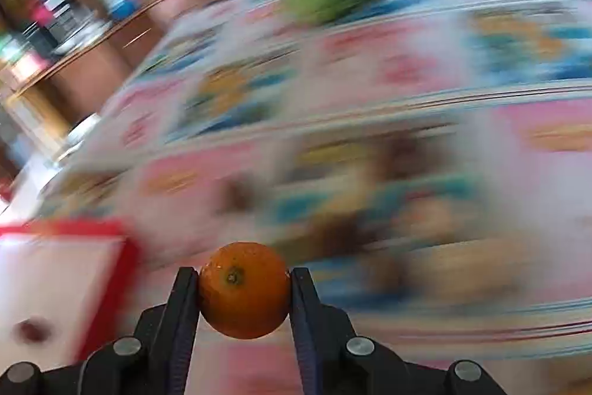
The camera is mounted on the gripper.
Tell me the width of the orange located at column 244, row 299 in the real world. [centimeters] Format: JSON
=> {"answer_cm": 2.8}
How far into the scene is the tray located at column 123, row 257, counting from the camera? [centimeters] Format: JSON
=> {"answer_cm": 23.0}
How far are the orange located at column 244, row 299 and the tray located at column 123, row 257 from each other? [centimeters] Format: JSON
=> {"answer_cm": 15.2}
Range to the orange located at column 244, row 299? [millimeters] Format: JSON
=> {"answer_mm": 102}
